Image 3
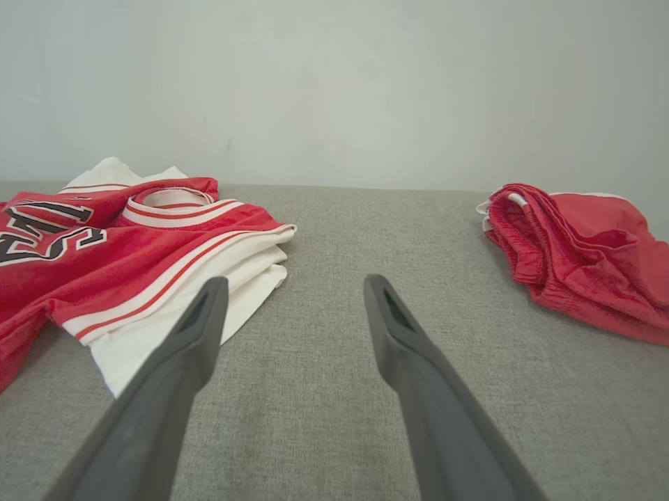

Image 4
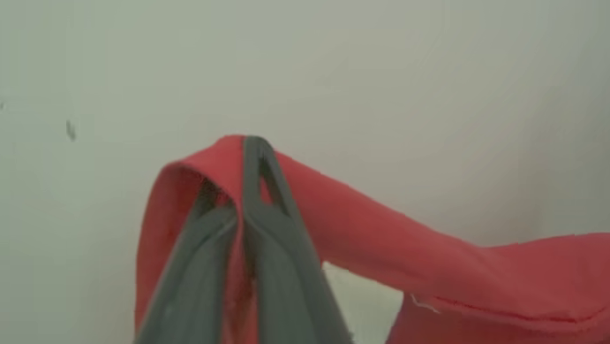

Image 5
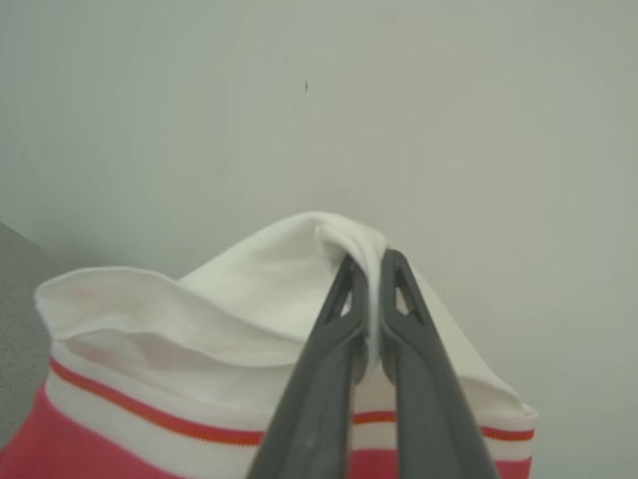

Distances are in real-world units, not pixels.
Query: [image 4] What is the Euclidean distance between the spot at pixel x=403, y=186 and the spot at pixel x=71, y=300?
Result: roughly 180 mm
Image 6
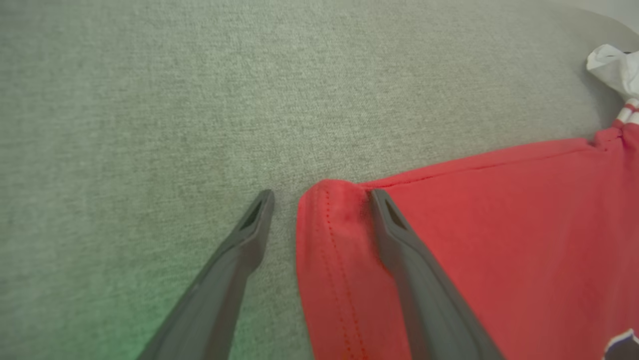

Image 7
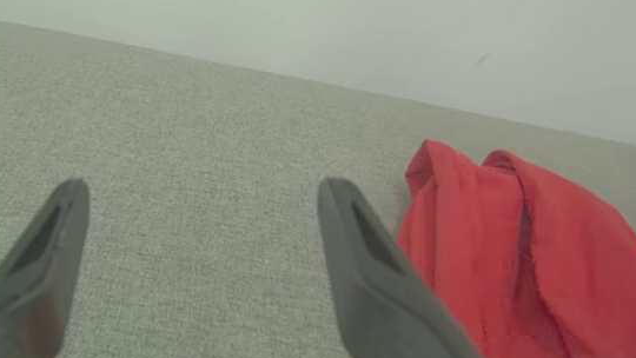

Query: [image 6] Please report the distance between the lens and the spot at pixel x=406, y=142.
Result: Close to 119 mm.
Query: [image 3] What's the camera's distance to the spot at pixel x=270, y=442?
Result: It's roughly 158 mm from the lens.
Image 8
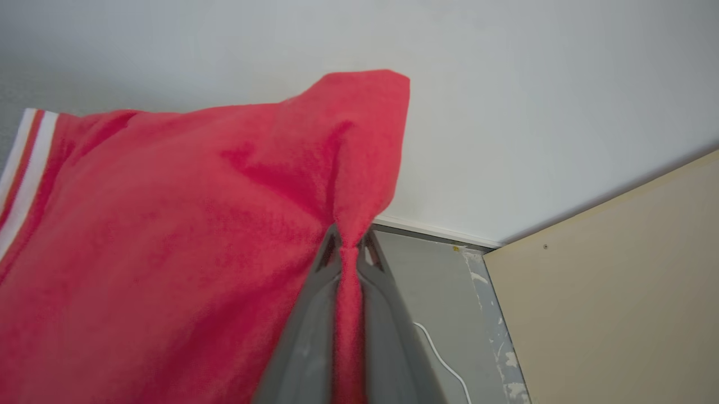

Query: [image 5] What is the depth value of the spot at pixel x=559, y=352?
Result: Close to 326 mm.
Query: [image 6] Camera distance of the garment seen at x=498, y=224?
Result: Estimated at 115 mm.
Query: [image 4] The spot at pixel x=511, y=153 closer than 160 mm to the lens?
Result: No
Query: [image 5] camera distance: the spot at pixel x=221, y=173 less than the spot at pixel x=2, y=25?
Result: Yes
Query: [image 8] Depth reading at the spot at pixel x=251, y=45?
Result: I'd estimate 331 mm.
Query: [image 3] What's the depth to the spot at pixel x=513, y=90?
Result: About 472 mm from the camera.
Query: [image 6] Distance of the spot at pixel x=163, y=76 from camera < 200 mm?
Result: Yes
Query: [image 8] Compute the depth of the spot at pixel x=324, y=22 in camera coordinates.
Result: Close to 319 mm.
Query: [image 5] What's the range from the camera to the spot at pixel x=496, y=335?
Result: Estimated at 350 mm.
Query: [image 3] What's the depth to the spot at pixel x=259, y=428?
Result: Somewhere near 163 mm.
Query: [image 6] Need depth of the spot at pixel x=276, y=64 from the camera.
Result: About 113 mm.
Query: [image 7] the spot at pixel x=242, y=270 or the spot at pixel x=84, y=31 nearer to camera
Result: The spot at pixel x=242, y=270, I think.
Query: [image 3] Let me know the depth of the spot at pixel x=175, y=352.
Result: The depth is 82 mm.
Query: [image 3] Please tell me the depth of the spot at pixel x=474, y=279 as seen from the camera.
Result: It's 262 mm away.
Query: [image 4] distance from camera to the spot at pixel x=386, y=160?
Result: Roughly 244 mm.
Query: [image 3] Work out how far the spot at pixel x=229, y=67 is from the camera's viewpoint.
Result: 460 mm.
